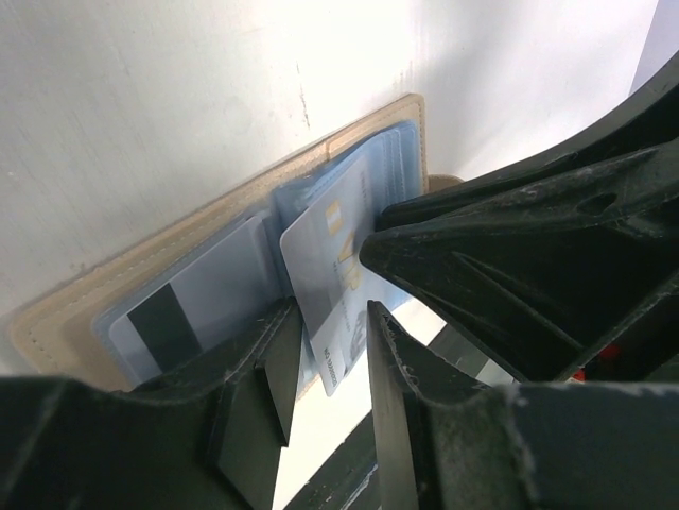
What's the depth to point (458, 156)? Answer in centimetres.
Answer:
That's 22.0 centimetres.
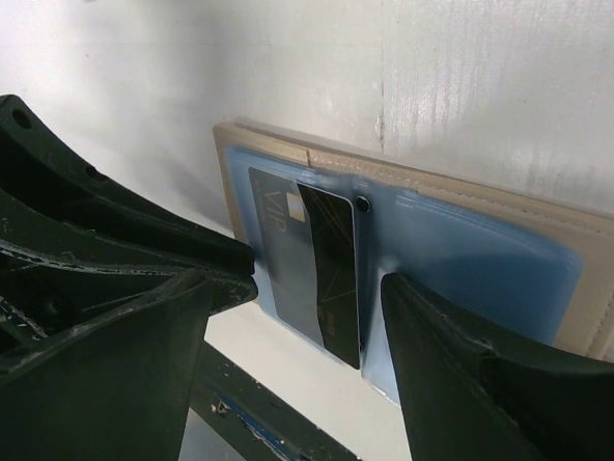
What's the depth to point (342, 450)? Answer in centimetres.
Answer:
That's 24.3 centimetres.
